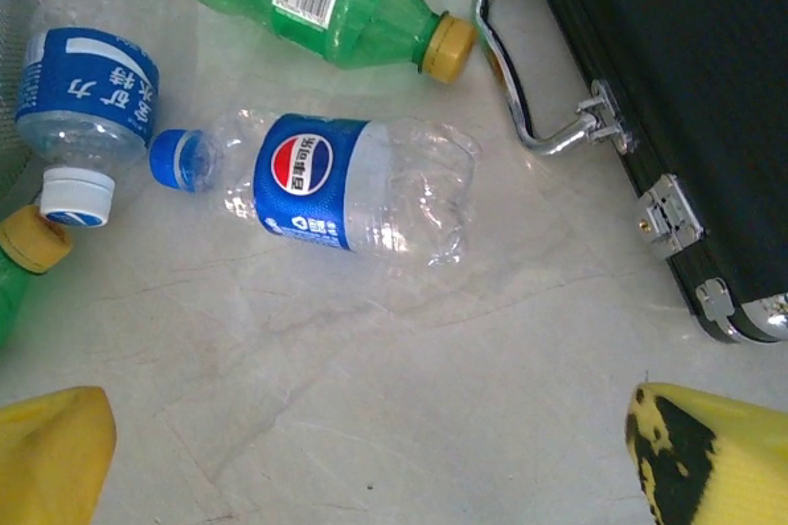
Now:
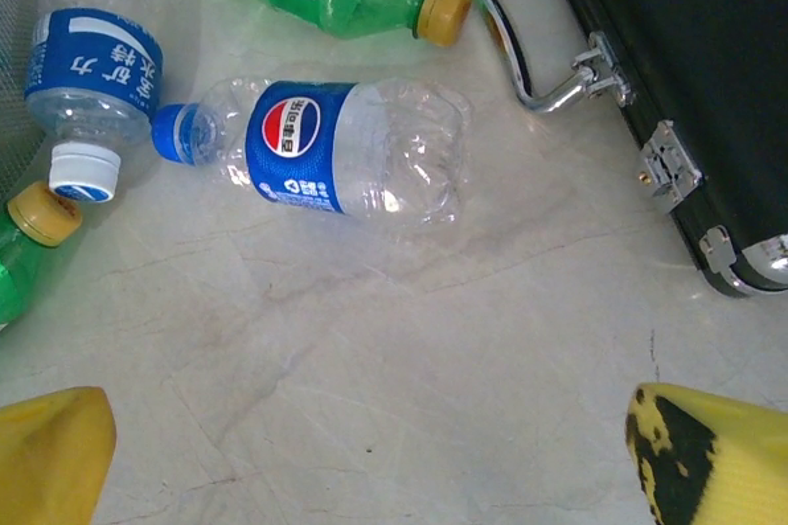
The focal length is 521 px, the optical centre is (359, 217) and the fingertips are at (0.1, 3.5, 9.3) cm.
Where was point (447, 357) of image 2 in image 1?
[448, 394]
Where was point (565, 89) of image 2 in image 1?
[567, 133]
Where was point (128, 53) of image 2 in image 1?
[127, 76]
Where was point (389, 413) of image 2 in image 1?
[390, 449]
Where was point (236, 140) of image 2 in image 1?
[243, 174]
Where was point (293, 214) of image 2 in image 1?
[294, 245]
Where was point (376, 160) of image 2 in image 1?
[389, 202]
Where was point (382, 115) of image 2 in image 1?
[396, 158]
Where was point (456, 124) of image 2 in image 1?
[467, 169]
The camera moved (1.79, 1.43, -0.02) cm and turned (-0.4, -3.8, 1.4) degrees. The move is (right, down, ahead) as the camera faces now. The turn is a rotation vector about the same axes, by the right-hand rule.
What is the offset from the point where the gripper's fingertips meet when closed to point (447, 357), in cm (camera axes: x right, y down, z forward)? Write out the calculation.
Same point in image 1: (448, 394)
Lens distortion: small
Corrected for the turn = (448, 394) rotated by (0.4, 3.8, -1.4) degrees = (488, 390)
Disparity in x = 488 - 447 = 41 px
Pixels from centre = 488 - 359 = 129 px
Depth = (focal length × move right - pixels from centre × move ahead) / disparity = (521 × 1.79 - 129 × (-0.02)) / 41 = (932.59 - (-2.58)) / 41 = 935.17 / 41 = 22.8 cm
Right of the camera = (x - centre x) × depth / focal length = (447 - 359) × 22.8 / 521 = 3.9 cm
Down from the camera = (y - centre y) × depth / focal length = (357 - 217) × 22.8 / 521 = 6.1 cm
From the fingertips = (right, down, depth) - fingertips = (3.9, 6.1, 22.8) - (0.1, 3.5, 9.3) = (3.8, 2.6, 13.5) cm
Between the fingers? no
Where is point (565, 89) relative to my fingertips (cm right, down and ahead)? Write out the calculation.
Same point in image 1: (567, 133)
Lens distortion: small
Corrected for the turn = (567, 133) rotated by (0.4, 3.8, -1.4) degrees = (606, 121)
Disparity in x = 606 - 565 = 41 px
Pixels from centre = 606 - 359 = 247 px
Depth = (focal length × move right - pixels from centre × move ahead) / disparity = (521 × 1.79 - 247 × (-0.02)) / 41 = (932.59 - (-4.94)) / 41 = 937.53 / 41 = 22.9 cm
Right of the camera = (x - centre x) × depth / focal length = (565 - 359) × 22.9 / 521 = 9.1 cm
Down from the camera = (y - centre y) × depth / focal length = (89 - 217) × 22.9 / 521 = -5.6 cm
From the fingertips = (right, down, depth) - fingertips = (9.1, -5.6, 22.9) - (0.1, 3.5, 9.3) = (9.0, -9.1, 13.6) cm
Between the fingers? no
